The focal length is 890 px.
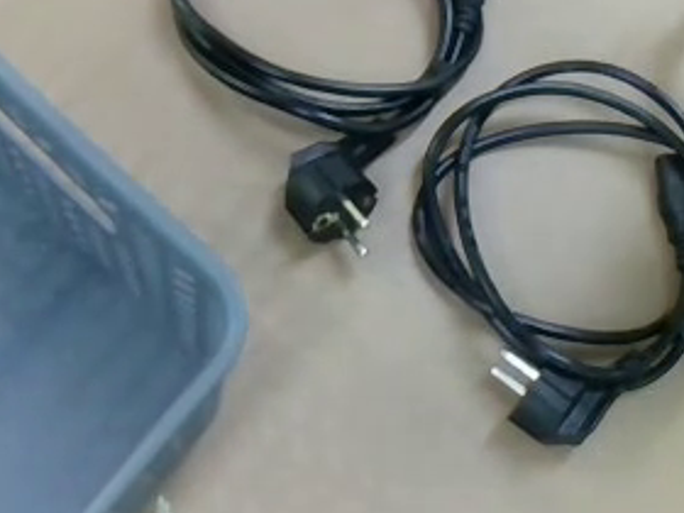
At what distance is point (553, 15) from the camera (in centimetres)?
45.5

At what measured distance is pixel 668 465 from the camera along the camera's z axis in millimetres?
387

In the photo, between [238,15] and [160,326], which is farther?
[238,15]

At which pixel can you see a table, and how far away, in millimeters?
(311, 8), 442 millimeters

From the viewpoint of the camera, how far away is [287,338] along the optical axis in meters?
0.390

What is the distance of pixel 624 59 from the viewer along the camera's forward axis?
0.452 meters

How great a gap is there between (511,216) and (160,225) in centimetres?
20.3

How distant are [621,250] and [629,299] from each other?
0.025 meters

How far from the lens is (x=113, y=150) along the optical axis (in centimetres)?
41.0

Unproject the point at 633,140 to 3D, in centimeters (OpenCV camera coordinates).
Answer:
(14.9, -6.1, 43.7)

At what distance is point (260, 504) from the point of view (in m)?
0.367

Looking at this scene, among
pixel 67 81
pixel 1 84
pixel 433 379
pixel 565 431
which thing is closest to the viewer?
pixel 1 84

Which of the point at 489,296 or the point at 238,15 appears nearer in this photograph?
the point at 489,296

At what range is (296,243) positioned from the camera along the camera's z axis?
40.4cm

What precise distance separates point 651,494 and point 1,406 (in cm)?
29.8

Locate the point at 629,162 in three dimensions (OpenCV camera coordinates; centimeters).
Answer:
(14.5, -4.9, 43.3)

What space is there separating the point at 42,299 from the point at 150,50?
13.3cm

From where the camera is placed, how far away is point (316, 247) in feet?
1.326
